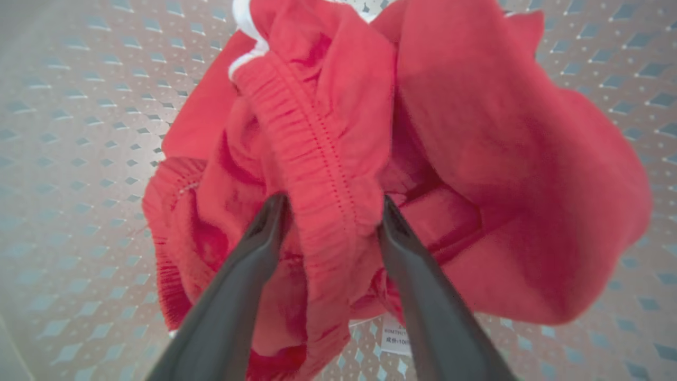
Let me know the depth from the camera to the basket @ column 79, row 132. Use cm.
12.0 centimetres.

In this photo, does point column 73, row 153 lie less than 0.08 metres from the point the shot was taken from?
No.

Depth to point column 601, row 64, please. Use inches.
4.0 inches.

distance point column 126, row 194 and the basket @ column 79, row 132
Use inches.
1.8 inches.

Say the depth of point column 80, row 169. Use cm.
12.7 centimetres.

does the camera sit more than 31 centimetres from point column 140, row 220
No.

